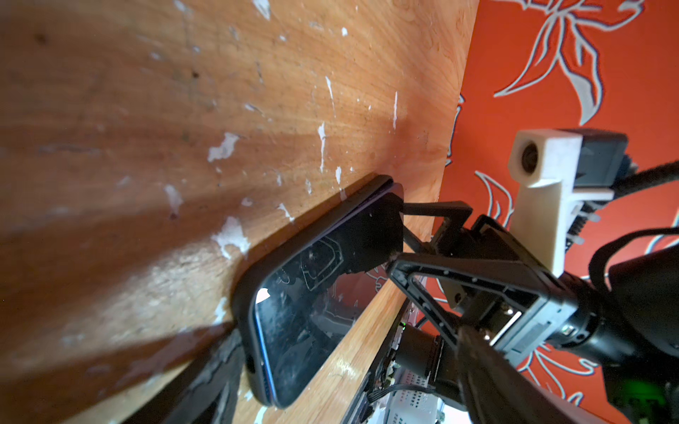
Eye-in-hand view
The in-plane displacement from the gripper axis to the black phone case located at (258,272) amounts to 3.3 centimeters to the left and 2.3 centimeters up.
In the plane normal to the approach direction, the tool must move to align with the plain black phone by 1.9 centimeters to the left and 0.0 centimeters up.
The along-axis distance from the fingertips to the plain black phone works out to 2.2 centimeters.
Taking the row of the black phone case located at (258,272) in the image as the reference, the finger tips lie below it.
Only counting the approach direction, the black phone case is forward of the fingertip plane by 1.1 centimeters.
